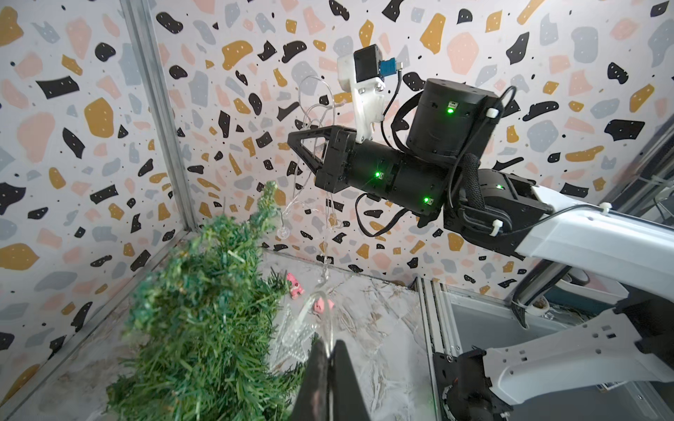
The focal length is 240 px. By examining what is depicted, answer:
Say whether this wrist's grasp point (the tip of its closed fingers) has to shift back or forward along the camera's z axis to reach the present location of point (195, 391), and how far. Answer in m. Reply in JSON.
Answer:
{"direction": "back", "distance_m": 0.029}

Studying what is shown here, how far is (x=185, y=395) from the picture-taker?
0.212 ft

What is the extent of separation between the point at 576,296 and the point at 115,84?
4.030 ft

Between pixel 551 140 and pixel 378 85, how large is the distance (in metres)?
0.439

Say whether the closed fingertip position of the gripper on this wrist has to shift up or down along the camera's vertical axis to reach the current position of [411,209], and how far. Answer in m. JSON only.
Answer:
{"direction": "up", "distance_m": 0.060}

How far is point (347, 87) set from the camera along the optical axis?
25.8 centimetres

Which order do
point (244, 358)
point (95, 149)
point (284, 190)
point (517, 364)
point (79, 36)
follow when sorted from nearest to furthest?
point (244, 358), point (517, 364), point (79, 36), point (95, 149), point (284, 190)

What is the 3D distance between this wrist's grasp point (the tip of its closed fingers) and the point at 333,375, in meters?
0.030

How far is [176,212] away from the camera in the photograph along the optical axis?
27.20 inches

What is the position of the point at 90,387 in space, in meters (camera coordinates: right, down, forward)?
(-0.421, 0.274, 0.408)

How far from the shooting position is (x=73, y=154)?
0.413m

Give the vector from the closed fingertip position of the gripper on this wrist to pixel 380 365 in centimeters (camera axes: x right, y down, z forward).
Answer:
(10.5, 25.0, 42.3)

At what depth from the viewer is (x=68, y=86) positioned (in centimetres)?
38.7

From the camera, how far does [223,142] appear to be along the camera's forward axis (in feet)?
1.968

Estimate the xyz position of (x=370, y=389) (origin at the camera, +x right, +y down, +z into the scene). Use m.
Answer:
(0.077, 0.325, 0.479)

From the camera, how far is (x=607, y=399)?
548 mm

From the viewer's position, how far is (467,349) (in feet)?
1.904

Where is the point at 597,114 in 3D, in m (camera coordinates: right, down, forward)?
(0.482, -0.179, 0.429)

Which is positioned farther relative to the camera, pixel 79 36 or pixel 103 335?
pixel 103 335

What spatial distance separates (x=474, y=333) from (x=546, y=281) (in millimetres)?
227

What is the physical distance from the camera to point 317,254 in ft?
2.454

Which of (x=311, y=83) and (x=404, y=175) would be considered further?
(x=311, y=83)

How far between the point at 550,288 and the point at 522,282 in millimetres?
98

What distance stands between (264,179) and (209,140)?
160 millimetres

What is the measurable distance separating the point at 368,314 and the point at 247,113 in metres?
0.546

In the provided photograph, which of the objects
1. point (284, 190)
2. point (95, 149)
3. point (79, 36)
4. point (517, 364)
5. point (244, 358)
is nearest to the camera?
point (244, 358)

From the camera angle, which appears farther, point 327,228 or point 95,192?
point 327,228
